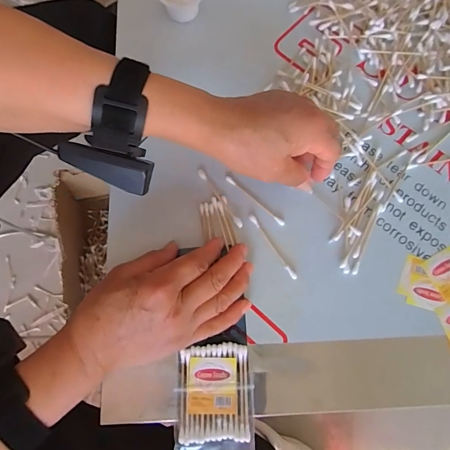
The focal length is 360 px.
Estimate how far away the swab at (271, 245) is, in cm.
33.5
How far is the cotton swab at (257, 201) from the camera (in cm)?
34.5
